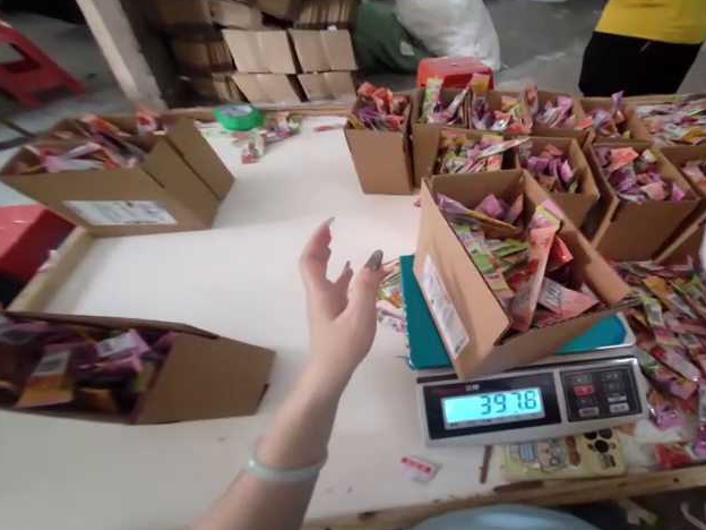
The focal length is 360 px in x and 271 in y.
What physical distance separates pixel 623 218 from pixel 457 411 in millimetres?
420

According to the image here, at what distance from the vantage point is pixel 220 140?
104.9cm

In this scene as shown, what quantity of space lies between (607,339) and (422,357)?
0.725ft

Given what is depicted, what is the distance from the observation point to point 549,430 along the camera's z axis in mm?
366

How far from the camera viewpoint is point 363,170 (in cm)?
72.7

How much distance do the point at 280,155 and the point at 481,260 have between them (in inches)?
31.94

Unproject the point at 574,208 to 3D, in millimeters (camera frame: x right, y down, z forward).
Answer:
(331, -115, 480)

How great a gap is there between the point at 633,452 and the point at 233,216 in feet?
2.778

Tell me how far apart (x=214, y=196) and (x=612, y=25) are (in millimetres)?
1107

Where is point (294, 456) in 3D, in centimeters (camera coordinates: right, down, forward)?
(-3.9, 18.4, 28.2)

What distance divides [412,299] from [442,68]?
172.6 centimetres

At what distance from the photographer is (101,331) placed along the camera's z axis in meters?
0.484

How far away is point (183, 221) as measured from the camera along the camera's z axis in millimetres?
786

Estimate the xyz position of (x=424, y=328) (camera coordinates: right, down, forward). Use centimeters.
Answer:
(8.3, 9.7, 41.1)

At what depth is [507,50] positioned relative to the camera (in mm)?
2606

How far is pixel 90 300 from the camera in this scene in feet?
2.389

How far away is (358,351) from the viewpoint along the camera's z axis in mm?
272

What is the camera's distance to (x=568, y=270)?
276 mm
